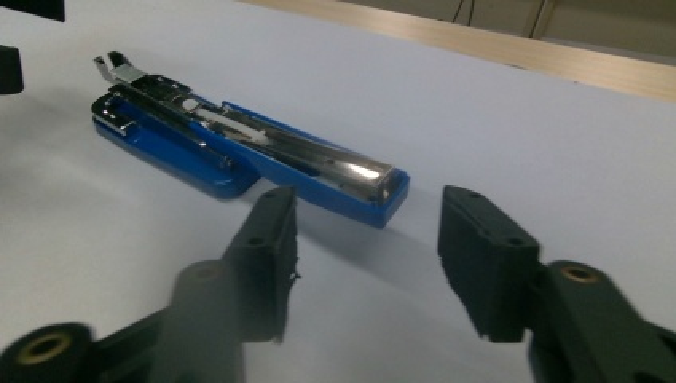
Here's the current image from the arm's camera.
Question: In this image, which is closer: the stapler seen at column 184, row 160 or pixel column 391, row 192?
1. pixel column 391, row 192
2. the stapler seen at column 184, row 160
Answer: 1. pixel column 391, row 192

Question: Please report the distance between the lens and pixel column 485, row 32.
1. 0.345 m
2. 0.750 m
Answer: 1. 0.345 m

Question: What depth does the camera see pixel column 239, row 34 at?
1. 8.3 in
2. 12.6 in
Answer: 2. 12.6 in

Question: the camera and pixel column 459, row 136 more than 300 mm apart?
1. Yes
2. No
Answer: 2. No

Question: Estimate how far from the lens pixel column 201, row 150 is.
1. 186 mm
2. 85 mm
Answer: 1. 186 mm

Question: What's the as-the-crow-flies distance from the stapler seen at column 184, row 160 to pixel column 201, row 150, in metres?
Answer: 0.013 m

